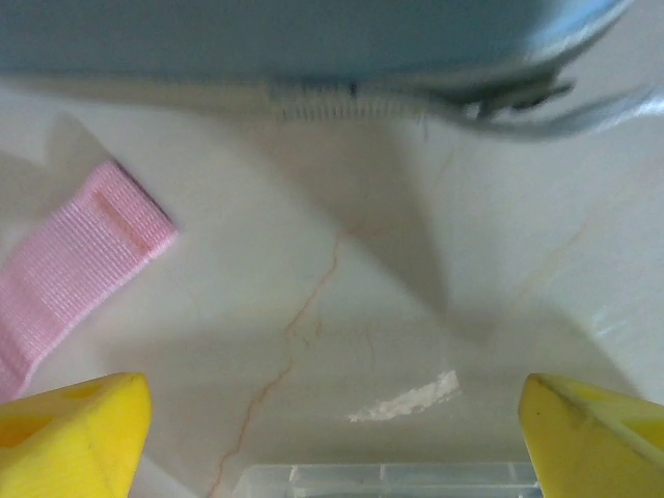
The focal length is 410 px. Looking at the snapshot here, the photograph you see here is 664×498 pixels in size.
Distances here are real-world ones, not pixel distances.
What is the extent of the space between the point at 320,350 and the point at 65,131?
0.088 metres

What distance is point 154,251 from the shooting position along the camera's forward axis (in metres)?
0.110

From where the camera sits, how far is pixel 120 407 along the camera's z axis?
0.083 meters

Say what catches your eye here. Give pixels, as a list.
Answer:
- pale blue-grey pencil case (312, 43)

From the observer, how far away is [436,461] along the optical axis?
0.114 metres

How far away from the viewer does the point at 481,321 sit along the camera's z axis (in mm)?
100

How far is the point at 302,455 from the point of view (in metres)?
0.122

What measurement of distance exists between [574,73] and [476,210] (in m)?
0.033

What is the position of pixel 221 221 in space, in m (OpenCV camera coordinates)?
(-0.027, -0.007, 0.104)

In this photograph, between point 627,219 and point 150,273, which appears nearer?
point 627,219

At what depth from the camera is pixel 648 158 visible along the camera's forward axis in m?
0.083

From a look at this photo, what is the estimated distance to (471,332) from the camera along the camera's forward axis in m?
0.101

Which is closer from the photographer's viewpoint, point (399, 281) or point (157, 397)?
point (399, 281)

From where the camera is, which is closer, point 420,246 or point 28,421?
point 28,421

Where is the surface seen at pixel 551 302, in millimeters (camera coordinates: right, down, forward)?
(52, 13, 95)

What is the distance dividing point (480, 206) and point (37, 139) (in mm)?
114

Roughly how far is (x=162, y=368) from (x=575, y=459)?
0.350 ft

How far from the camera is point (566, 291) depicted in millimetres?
94
